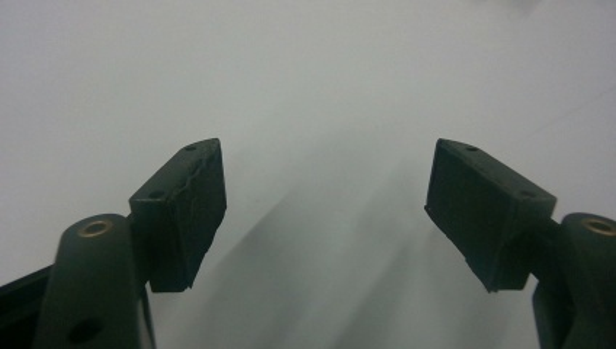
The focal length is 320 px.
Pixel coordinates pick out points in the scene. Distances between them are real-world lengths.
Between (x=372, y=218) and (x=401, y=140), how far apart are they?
0.040 meters

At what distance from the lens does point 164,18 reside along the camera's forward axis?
0.602ft

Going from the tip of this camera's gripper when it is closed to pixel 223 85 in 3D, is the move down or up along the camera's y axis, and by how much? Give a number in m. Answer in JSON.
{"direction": "up", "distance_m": 0.039}

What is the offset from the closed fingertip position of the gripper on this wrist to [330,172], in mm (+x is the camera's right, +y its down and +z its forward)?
(4, 4, 19)

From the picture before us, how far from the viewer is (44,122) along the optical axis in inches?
5.61

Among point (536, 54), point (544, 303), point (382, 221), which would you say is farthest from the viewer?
point (536, 54)

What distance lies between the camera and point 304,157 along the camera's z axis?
131mm

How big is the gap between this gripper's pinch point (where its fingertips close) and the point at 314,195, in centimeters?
1.9

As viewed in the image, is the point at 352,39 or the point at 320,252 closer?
the point at 320,252

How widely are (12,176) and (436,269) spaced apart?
168mm

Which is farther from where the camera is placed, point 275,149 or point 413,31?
point 413,31

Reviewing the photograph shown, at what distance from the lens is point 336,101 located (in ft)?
0.484

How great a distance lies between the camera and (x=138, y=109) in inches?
5.75

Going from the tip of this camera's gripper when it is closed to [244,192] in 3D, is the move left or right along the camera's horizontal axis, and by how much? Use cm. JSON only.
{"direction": "left", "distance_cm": 2.9}

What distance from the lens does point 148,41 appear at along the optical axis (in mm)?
173

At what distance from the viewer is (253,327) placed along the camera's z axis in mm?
97

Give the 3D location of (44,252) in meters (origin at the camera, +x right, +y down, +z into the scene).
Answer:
(-0.093, 0.027, 0.110)

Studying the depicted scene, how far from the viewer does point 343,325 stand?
0.098 metres

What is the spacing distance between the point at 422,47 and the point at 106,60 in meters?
0.167

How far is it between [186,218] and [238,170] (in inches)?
2.05

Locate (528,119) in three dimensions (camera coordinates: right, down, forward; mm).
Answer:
(98, -25, 140)

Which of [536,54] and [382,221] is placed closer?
[382,221]

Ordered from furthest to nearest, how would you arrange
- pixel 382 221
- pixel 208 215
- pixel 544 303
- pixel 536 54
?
1. pixel 536 54
2. pixel 382 221
3. pixel 208 215
4. pixel 544 303

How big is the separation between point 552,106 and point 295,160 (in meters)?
0.121

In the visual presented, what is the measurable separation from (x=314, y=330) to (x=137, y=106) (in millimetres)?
125

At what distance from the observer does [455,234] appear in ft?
0.294

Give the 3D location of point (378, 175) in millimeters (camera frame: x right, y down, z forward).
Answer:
(28, 0, 126)
